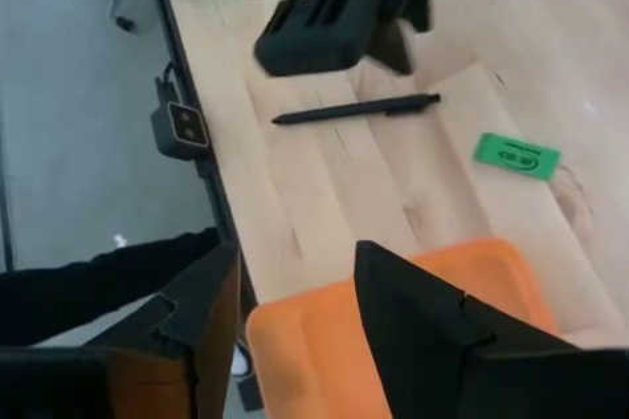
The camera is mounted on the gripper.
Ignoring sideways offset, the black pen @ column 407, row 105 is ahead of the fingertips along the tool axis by 22.9cm.
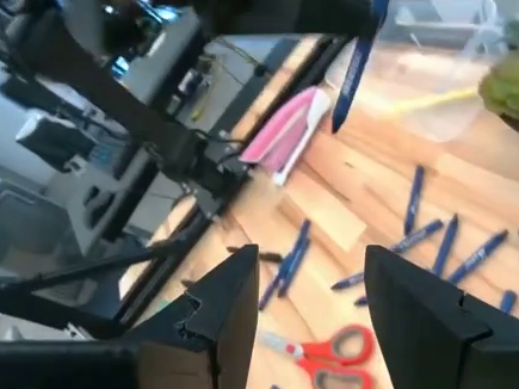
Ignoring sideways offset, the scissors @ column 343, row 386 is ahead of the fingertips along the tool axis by 19.4cm.
